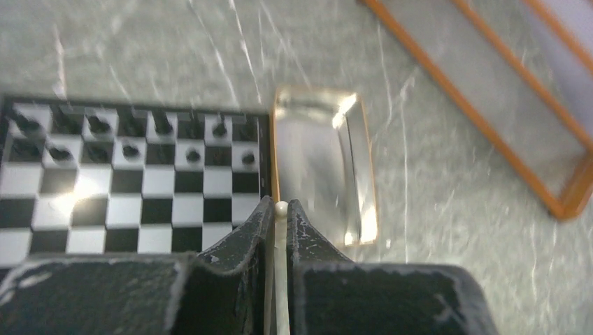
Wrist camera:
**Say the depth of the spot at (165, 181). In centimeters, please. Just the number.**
32.9

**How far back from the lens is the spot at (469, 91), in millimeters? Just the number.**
517

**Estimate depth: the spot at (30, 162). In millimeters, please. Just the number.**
299

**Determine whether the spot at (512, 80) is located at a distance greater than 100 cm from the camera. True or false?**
False.

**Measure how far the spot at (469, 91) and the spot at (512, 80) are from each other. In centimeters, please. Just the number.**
10.8

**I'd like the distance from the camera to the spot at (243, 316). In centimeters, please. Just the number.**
5.7

